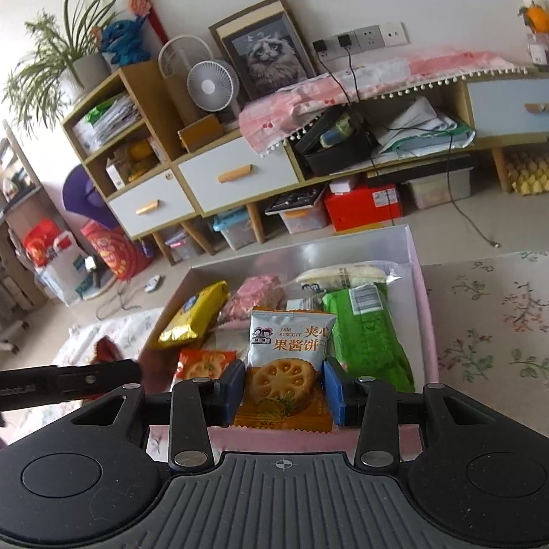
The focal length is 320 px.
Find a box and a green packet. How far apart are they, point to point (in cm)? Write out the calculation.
Box: pixel (365, 205), depth ≈ 93.5 cm
Green packet: pixel (363, 334), depth ≈ 20.6 cm
Offset in the image plane ≈ 34.7 cm
Depth offset = 93.5 - 20.6 = 72.9 cm
Total distance = sqrt(offset in the image plane^2 + depth offset^2) = sqrt(34.7^2 + 72.9^2) = 80.7 cm
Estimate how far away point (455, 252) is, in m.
0.74
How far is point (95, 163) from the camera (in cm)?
102.9
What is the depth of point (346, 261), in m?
0.32
